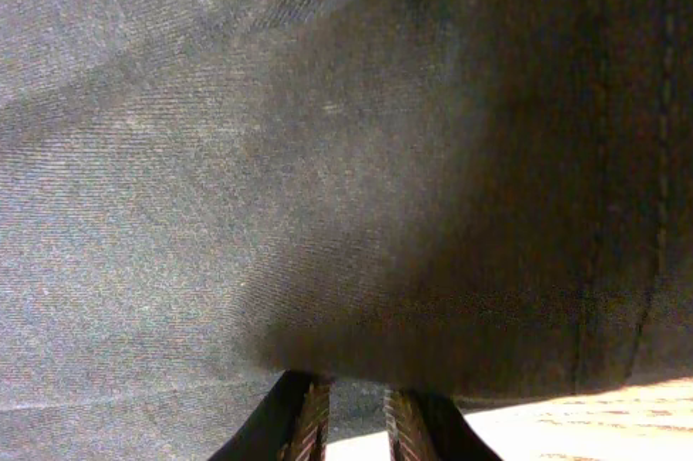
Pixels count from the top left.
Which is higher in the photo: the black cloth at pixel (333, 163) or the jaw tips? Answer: the black cloth at pixel (333, 163)
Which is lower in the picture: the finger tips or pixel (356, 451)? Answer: pixel (356, 451)
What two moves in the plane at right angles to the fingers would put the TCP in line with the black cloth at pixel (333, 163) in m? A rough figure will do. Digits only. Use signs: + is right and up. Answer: (+0.00, +0.04)
